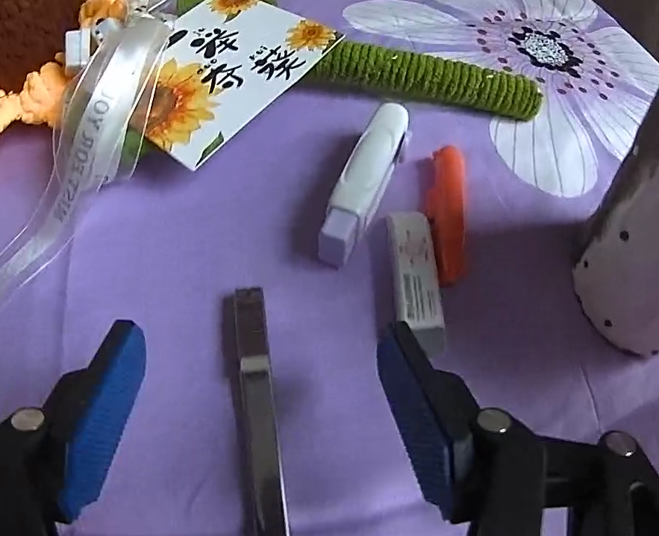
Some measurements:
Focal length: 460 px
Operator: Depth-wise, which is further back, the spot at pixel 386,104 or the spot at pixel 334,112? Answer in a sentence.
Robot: The farther one is the spot at pixel 334,112.
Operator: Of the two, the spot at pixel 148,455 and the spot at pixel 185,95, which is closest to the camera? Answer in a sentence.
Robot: The nearer one is the spot at pixel 148,455.
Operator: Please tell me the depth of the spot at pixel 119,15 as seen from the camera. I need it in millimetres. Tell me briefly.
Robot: Estimated at 202 mm.
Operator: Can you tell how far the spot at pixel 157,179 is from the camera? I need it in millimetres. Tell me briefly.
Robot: 202 mm or so.
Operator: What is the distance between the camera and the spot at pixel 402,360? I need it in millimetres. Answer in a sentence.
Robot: That's 105 mm.
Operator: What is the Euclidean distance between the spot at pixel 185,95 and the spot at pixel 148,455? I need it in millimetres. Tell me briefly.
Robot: Roughly 154 mm.
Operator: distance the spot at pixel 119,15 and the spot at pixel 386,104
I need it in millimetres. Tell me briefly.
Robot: approx 153 mm
